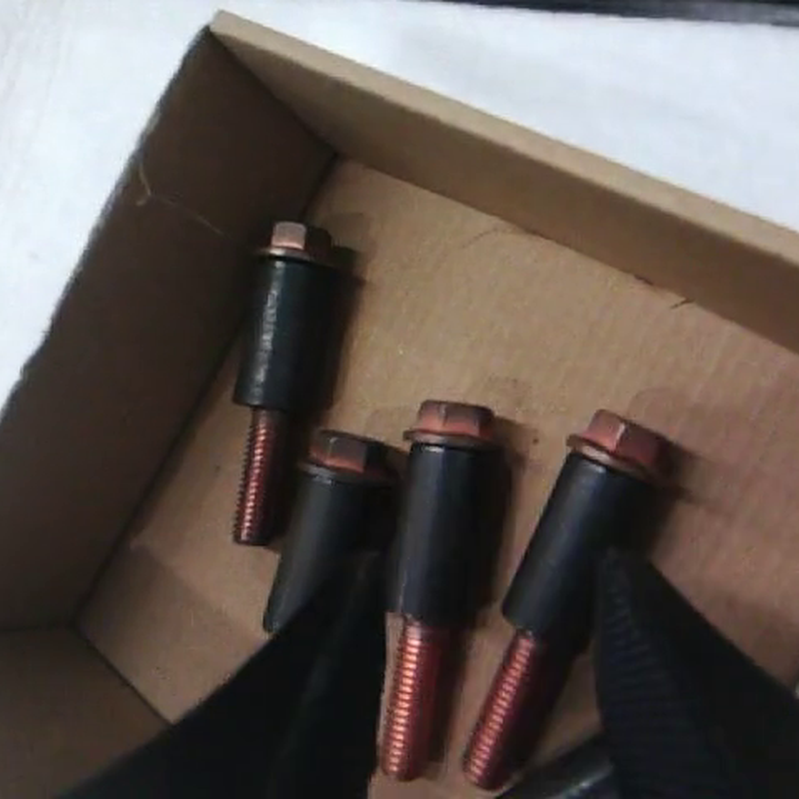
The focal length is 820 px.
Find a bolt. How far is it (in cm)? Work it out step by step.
Pixel: (600, 498)
Endpoints: (512, 586), (586, 617)
Span in the image = √((586 - 512)² + (617 - 586)²) = 80 px
True span ≈ 1.5 cm
Distance = focal length · true span / span in the image = 820 · 1.5 / 80 = 15.4 cm
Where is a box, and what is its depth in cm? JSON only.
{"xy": [545, 283], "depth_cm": 18.2}
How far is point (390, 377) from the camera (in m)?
0.190
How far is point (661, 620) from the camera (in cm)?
9.5
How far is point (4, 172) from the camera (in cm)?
24.5
